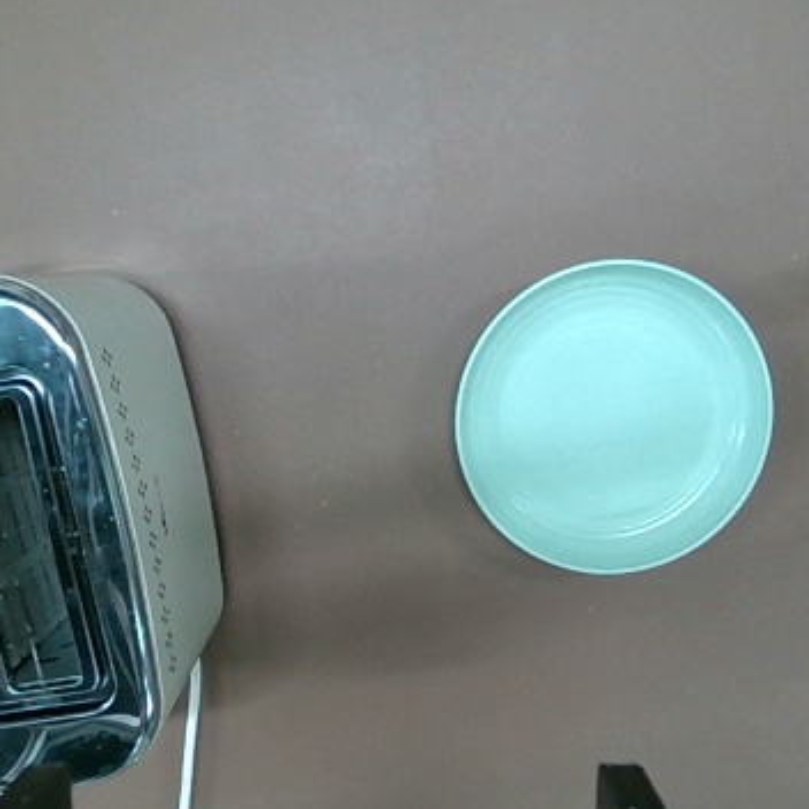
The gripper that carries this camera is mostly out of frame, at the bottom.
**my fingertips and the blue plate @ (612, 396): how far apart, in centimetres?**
about 44.4 centimetres

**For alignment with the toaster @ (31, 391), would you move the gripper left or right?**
left

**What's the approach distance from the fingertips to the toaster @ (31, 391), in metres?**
about 0.235 metres

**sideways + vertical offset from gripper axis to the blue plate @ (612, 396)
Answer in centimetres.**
right by 15.0 centimetres, up by 5.8 centimetres

